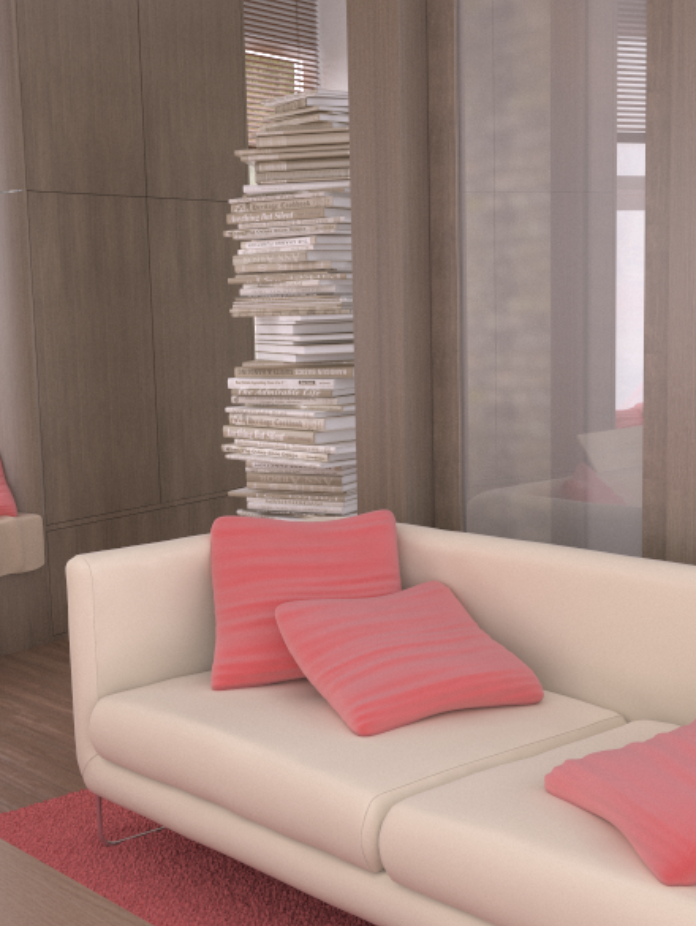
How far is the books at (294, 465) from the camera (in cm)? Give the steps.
Opposite edges: (245, 465), (356, 466)
Physical size ≈ 41.0 cm
Size in the image = √((356 − 245)² + (466 − 465)²) = 111 px
Focal length ≈ 1400 px
Depth = focal length × physical size / size in the image = 1400 × 41.0 / 111 = 517.1 cm
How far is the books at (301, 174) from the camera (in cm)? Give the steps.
Opposite edges: (254, 176), (349, 172)
Physical size ≈ 34.8 cm
Size in the image = √((349 − 254)² + (176 − 172)²) = 95 px
Depth = focal length × physical size / size in the image = 1400 × 34.8 / 95 = 512.8 cm
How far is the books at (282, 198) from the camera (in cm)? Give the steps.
Opposite edges: (230, 199), (350, 199)
Physical size ≈ 43.6 cm
Size in the image = 350 − 230 = 120 px
Depth = focal length × physical size / size in the image = 1400 × 43.6 / 120 = 508.7 cm
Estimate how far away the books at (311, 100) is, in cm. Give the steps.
Opposite edges: (265, 104), (347, 100)
Physical size ≈ 29.5 cm
Size in the image = √((347 − 265)² + (104 − 100)²) = 82 px
Depth = focal length × physical size / size in the image = 1400 × 29.5 / 82 = 503.7 cm
